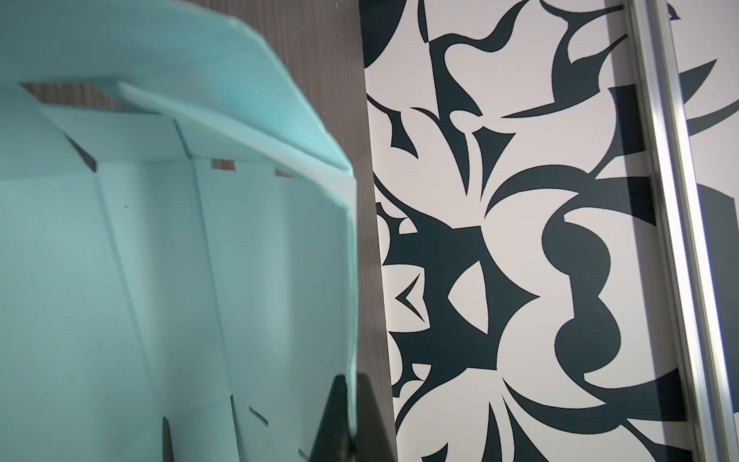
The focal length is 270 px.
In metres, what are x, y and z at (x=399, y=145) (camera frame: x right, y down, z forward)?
(0.055, -0.158, 0.540)

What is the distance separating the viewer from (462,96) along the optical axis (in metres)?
0.497

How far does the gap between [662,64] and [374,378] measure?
557 millimetres

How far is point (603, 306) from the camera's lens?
1.378 ft

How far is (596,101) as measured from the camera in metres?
0.424

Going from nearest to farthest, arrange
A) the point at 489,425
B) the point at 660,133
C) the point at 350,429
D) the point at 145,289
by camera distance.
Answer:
the point at 350,429
the point at 145,289
the point at 660,133
the point at 489,425

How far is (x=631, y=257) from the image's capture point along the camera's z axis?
16.07 inches

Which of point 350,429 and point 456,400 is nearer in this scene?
point 350,429

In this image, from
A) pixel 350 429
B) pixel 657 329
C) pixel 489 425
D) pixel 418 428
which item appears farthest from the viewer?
pixel 418 428

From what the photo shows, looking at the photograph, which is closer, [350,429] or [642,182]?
[350,429]

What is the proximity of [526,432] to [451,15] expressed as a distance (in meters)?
0.683

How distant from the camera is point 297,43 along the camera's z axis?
33.1cm

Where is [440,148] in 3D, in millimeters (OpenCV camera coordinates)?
(128, -142, 512)

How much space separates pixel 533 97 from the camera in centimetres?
45.6

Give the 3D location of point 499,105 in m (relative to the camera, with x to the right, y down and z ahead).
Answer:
(0.216, -0.199, 0.474)

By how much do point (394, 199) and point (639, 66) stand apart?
378 millimetres

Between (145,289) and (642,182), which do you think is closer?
(145,289)

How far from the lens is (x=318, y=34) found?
0.382 meters

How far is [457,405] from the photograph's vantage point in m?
0.495

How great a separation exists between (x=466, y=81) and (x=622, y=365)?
47.5 cm

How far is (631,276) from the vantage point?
408mm

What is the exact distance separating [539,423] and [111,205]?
595 millimetres

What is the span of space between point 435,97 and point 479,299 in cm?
35.3
